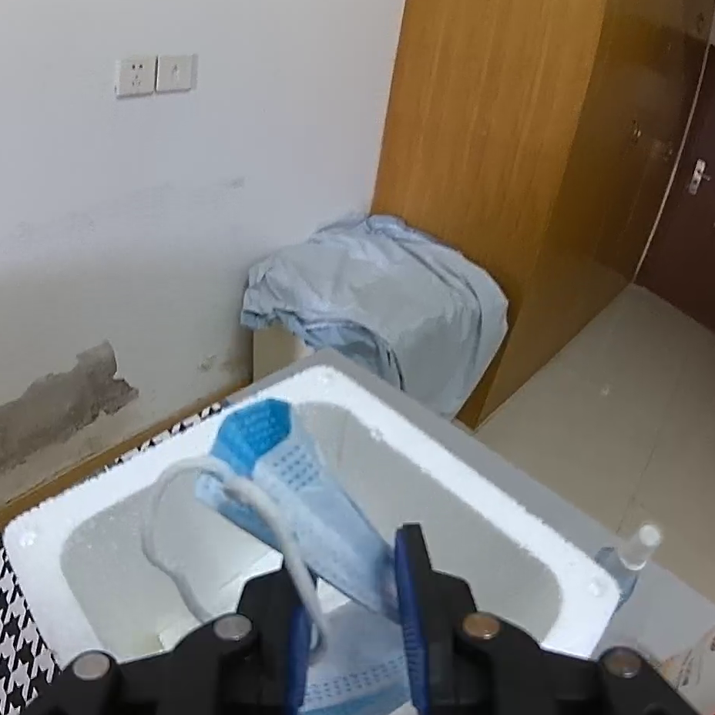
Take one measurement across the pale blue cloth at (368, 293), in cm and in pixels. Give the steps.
Actual span ≈ 67.9 cm
Edges: (275, 251), (496, 352)
Apparent span = √((496 - 275)² + (352 - 251)²) = 243 px
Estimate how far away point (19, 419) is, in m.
0.927
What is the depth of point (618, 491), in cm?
147.2
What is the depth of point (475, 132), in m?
1.094
